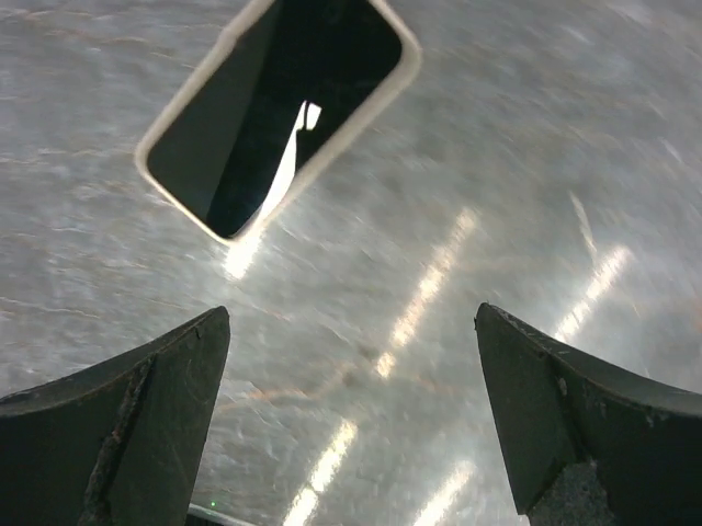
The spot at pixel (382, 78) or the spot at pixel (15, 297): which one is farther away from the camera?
The spot at pixel (15, 297), it's more distant.
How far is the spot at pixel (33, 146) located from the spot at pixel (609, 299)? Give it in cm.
It comes to 36.0 cm.
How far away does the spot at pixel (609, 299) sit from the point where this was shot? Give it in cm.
It's about 27.4 cm away.
